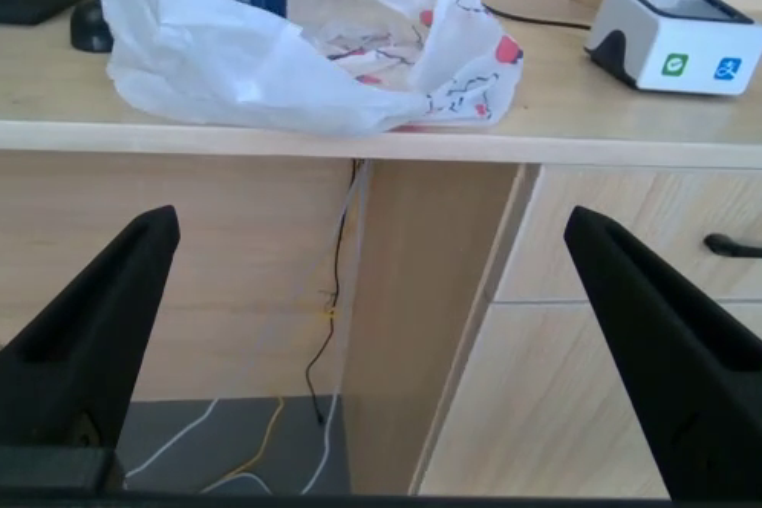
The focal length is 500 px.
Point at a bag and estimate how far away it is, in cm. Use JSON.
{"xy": [395, 55], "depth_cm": 42.8}
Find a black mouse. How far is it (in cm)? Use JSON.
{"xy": [92, 40], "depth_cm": 40.6}
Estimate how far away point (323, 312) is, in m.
1.07
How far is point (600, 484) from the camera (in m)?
0.65
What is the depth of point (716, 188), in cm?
37.1
